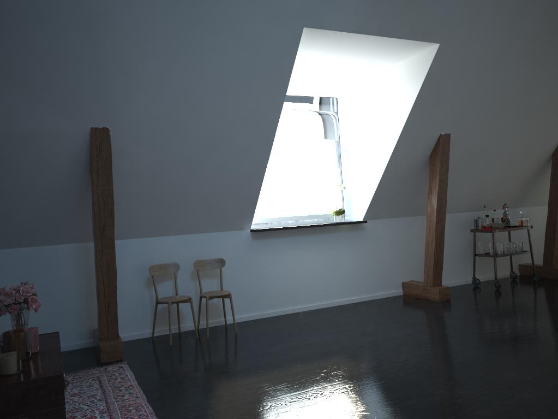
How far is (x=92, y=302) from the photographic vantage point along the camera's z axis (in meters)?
4.44

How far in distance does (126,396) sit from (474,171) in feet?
15.5

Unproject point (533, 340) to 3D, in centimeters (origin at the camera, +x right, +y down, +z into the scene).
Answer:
(199, 102, 379)

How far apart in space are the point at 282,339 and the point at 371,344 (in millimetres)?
790

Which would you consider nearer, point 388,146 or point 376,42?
point 376,42

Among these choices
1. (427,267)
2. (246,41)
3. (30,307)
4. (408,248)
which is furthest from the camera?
(408,248)

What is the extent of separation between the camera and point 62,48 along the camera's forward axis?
3300 millimetres

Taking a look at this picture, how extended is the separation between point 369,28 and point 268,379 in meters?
2.93

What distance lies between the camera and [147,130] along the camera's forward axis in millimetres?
3936

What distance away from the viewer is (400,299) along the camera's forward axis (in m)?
5.71

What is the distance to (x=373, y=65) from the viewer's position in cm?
506

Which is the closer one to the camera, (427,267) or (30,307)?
(30,307)

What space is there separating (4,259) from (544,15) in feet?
18.1

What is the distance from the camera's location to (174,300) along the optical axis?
14.4ft

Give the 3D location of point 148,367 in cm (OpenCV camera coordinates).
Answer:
(-100, 121, 371)

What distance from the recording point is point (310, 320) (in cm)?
490

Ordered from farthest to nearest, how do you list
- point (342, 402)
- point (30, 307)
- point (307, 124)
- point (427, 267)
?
point (307, 124) > point (427, 267) > point (342, 402) > point (30, 307)

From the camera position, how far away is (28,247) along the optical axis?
423 cm

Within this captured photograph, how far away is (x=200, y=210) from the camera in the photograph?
185 inches

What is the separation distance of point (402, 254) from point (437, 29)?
273 centimetres

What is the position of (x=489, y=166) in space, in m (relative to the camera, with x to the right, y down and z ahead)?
(2.62, -0.53, 6.02)

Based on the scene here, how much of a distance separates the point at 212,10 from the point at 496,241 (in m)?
5.10
